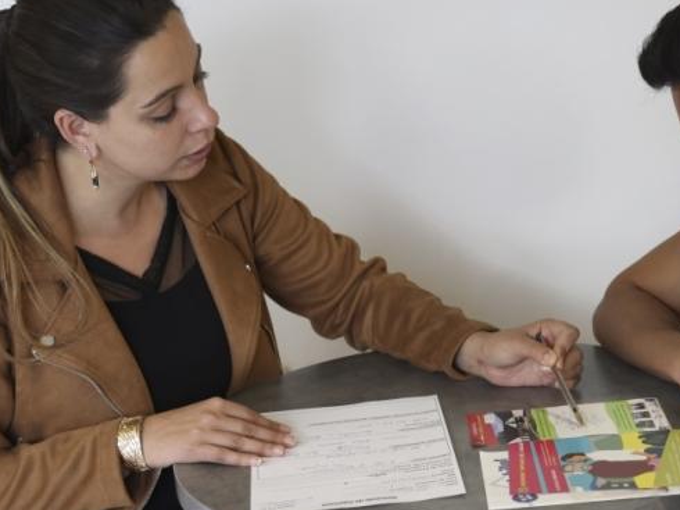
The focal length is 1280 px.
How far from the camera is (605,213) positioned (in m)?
2.23

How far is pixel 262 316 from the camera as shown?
197 centimetres

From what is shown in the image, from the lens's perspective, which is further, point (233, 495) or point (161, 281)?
point (161, 281)

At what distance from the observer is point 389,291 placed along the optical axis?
2.01 meters

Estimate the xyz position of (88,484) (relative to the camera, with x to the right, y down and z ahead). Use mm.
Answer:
(-325, 295, 1659)

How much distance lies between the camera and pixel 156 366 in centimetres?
183

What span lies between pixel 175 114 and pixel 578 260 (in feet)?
2.74

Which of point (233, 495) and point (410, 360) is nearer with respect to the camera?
point (233, 495)

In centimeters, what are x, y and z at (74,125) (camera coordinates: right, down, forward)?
(-37, -18, 179)

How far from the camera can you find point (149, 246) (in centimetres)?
191

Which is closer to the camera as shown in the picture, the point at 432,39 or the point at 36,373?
the point at 36,373

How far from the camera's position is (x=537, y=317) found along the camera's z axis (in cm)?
231

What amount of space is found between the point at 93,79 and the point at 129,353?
378 millimetres

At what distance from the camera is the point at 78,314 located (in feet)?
5.80

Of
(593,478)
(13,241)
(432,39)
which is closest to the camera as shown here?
(593,478)

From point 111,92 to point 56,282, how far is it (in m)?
0.28

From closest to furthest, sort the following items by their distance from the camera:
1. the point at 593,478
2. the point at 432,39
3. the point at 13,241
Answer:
1. the point at 593,478
2. the point at 13,241
3. the point at 432,39

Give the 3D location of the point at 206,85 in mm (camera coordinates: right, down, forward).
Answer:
(-238, -302, 2298)

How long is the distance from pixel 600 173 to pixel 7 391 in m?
1.07

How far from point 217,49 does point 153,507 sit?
2.72 ft

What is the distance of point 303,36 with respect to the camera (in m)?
2.22

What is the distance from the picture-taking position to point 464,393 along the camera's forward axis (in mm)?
1813

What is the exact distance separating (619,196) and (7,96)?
104cm
